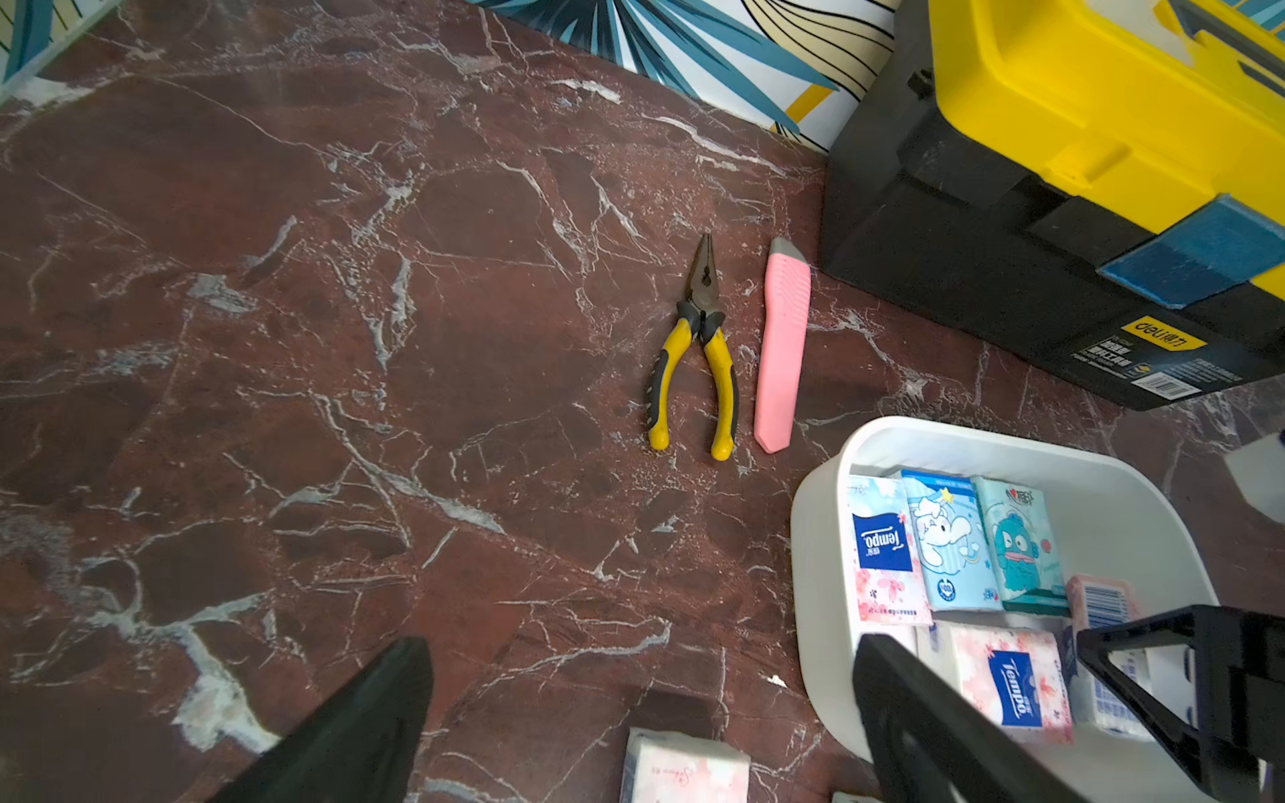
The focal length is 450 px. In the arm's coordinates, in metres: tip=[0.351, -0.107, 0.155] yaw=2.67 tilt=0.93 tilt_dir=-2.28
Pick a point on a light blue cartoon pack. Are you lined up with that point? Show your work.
Light blue cartoon pack: pixel (961, 583)
Where the gripper would land, going straight down: (551, 634)
Gap right in the picture ≈ 0.222 m
Gap up in the picture ≈ 0.022 m
Picture right, in the arm's axes = (cos(yaw), sin(yaw)) = (cos(2.67), sin(2.67)) = (-0.891, 0.454)
Picture up, in the arm's axes = (-sin(yaw), cos(yaw)) = (-0.454, -0.891)
Move = gap right × picture right + gap up × picture up = 0.222 × (-0.891, 0.454) + 0.022 × (-0.454, -0.891) = (-0.208, 0.081) m
Target = tip + move = (0.351, -0.107) + (-0.208, 0.081) = (0.143, -0.026) m
Length of the move = √((-0.208)² + 0.081²) = 0.223 m
Lined up (within 0.02 m)? 0.223 ≥ 0.02, so no
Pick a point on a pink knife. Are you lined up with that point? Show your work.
Pink knife: pixel (787, 286)
Where the gripper would land, going straight down: (551, 634)
Gap right in the picture ≈ 0.148 m
Gap up in the picture ≈ 0.210 m
Picture right, in the arm's axes = (cos(yaw), sin(yaw)) = (cos(2.67), sin(2.67)) = (-0.891, 0.454)
Picture up, in the arm's axes = (-sin(yaw), cos(yaw)) = (-0.454, -0.891)
Move = gap right × picture right + gap up × picture up = 0.148 × (-0.891, 0.454) + 0.210 × (-0.454, -0.891) = (-0.227, -0.120) m
Target = tip + move = (0.351, -0.107) + (-0.227, -0.120) = (0.124, -0.227) m
Length of the move = √((-0.227)² + (-0.120)²) = 0.257 m
Lined up (within 0.02 m)? 0.257 ≥ 0.02, so no
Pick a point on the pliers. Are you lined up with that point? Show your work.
Pliers: pixel (703, 316)
Where the gripper would land, going straight down: (551, 634)
Gap right in the picture ≈ 0.083 m
Gap up in the picture ≈ 0.178 m
Picture right, in the arm's axes = (cos(yaw), sin(yaw)) = (cos(2.67), sin(2.67)) = (-0.891, 0.454)
Picture up, in the arm's axes = (-sin(yaw), cos(yaw)) = (-0.454, -0.891)
Move = gap right × picture right + gap up × picture up = 0.083 × (-0.891, 0.454) + 0.178 × (-0.454, -0.891) = (-0.155, -0.121) m
Target = tip + move = (0.351, -0.107) + (-0.155, -0.121) = (0.196, -0.228) m
Length of the move = √((-0.155)² + (-0.121)²) = 0.197 m
Lined up (within 0.02 m)? 0.197 ≥ 0.02, so no
